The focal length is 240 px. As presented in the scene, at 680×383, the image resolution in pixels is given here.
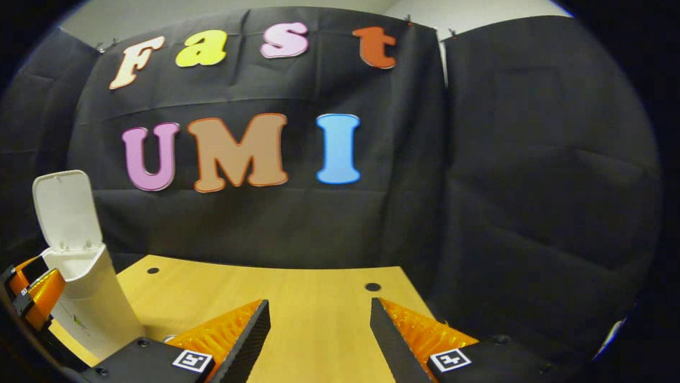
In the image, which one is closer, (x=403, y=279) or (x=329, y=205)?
(x=403, y=279)

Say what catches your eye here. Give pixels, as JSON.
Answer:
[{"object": "bin", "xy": [93, 297]}]

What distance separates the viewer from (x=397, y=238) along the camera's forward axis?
97.6 centimetres

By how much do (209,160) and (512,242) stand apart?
3.820 feet

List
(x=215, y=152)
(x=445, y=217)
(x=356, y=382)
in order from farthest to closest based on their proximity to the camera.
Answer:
(x=445, y=217) > (x=215, y=152) > (x=356, y=382)

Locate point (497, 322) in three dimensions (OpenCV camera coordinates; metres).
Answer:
(0.637, 0.529, 0.612)

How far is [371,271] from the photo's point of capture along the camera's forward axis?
848 millimetres

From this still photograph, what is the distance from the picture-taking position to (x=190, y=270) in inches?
28.22

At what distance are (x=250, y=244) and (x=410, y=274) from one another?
739 mm

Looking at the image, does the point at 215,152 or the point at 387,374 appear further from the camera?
the point at 215,152

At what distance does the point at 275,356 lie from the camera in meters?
0.375

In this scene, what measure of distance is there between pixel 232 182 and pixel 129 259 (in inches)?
26.13

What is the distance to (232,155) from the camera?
2.669 ft

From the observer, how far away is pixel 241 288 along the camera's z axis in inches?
25.93

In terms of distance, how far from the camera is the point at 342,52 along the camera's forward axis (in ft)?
2.789

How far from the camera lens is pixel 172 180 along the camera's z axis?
0.766 m

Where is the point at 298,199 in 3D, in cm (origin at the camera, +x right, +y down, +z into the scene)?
(-15.6, 3.1, 88.0)

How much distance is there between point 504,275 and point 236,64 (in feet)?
4.512
